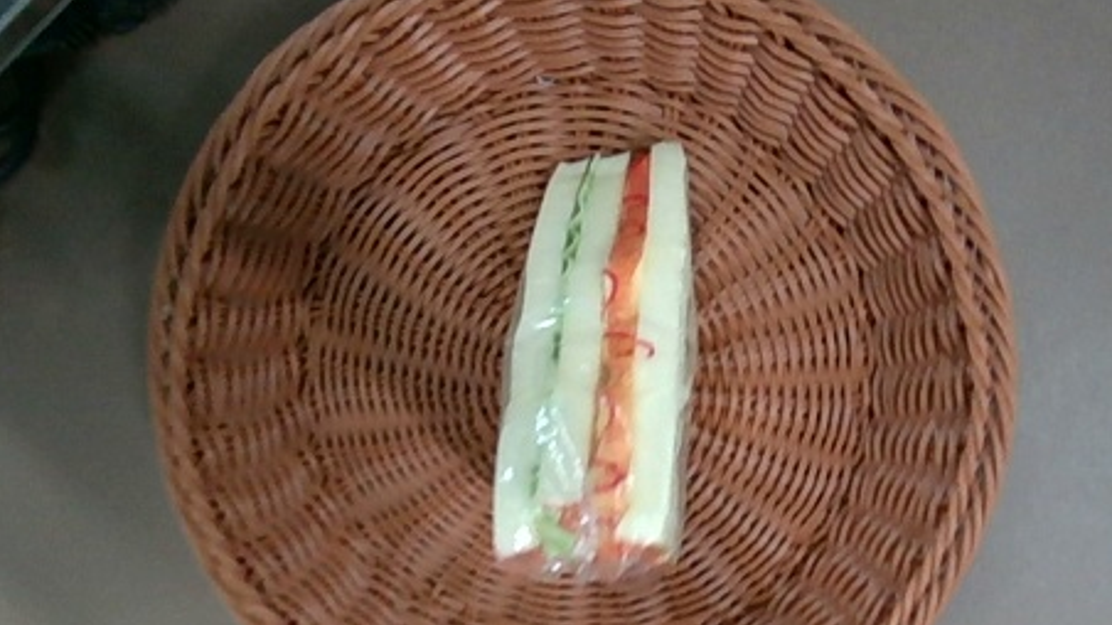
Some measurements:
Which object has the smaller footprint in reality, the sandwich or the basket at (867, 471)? The sandwich
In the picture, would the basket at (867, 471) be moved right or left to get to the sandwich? Left
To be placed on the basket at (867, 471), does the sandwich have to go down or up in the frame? Down
